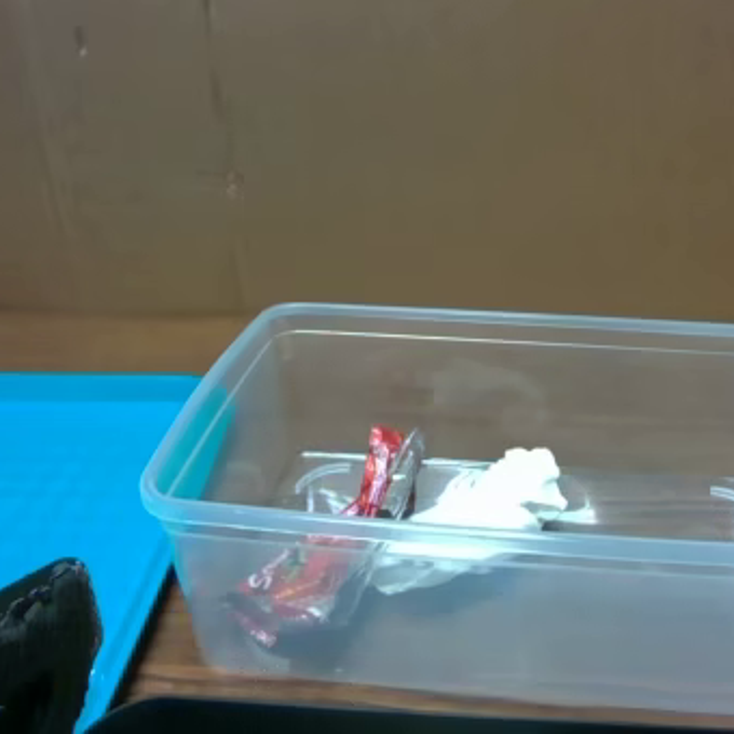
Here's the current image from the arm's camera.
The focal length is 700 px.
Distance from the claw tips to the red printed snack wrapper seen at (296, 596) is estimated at 19 cm.
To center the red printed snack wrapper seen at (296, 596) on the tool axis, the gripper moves 5 cm left and 13 cm down.
